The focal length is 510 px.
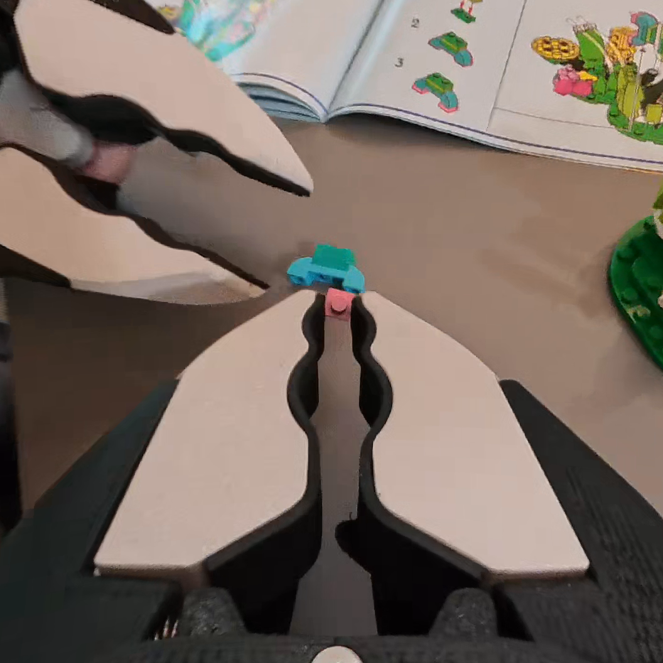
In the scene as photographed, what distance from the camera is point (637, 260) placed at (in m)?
0.182

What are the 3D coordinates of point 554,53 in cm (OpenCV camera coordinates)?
(10.6, -13.1, 23.4)

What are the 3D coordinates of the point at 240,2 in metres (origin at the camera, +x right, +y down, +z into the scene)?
(-0.050, -0.184, 0.283)

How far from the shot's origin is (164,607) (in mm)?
61

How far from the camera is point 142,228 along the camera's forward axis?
146 mm

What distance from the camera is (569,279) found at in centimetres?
19.1

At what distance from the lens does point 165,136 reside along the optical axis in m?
0.146

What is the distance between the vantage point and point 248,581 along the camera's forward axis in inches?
2.72

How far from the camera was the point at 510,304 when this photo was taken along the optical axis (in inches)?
7.52

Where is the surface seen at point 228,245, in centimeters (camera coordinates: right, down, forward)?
(-4.6, -3.9, 22.7)

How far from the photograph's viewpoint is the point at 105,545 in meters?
0.067

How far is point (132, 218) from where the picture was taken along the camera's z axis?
145 mm
